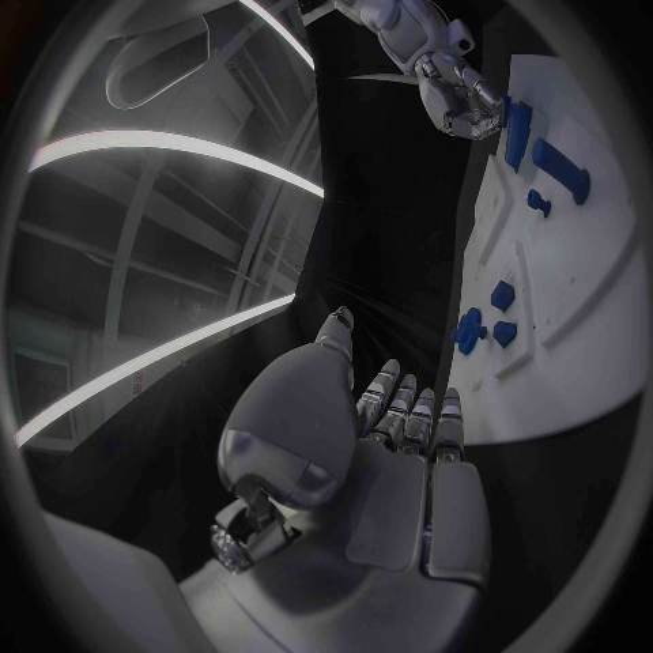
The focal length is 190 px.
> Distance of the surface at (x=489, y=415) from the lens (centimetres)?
Roughly 12.1 cm.
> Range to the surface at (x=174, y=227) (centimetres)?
Roughly 169.4 cm.
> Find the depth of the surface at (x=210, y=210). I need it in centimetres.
Roughly 205.1 cm.
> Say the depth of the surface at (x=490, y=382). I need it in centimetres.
Roughly 13.6 cm.
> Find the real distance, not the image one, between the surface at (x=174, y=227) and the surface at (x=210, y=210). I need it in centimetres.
Roughly 54.0 cm.
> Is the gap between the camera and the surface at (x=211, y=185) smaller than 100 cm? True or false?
False.
